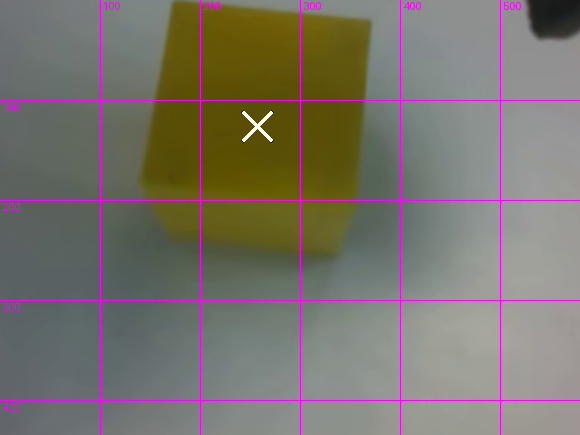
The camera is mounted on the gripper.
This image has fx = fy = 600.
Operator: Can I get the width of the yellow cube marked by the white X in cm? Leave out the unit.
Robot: 4.8
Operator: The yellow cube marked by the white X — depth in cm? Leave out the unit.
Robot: 13.9
